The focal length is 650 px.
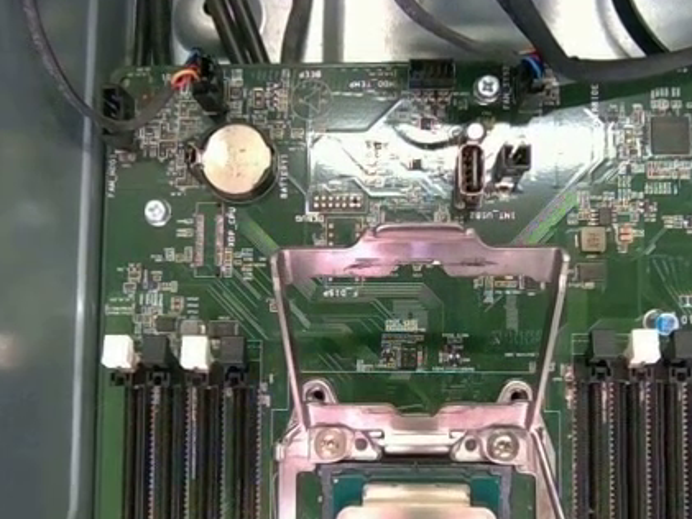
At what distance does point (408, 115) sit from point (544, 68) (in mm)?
41

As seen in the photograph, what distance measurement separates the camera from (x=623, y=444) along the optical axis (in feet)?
0.552

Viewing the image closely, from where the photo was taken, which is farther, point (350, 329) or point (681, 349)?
point (350, 329)

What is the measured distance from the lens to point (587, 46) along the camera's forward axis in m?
0.201

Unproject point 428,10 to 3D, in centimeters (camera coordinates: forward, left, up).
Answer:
(20.8, -2.6, 7.8)

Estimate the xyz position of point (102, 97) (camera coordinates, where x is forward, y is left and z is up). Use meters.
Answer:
(0.187, 0.067, 0.045)

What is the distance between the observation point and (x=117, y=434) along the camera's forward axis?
0.181m

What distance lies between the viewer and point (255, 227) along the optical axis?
0.189m

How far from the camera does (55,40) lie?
17.6cm

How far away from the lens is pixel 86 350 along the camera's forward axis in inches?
7.20

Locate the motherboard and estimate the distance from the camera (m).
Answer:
[678,235], 0.178 m

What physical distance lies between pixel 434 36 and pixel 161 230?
0.334ft

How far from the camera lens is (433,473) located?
170 mm

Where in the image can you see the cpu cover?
(423, 252)

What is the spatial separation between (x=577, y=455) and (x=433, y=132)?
0.324 ft

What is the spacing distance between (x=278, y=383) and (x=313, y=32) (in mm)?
111

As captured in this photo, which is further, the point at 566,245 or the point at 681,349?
the point at 566,245

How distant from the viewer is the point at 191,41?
0.215 metres
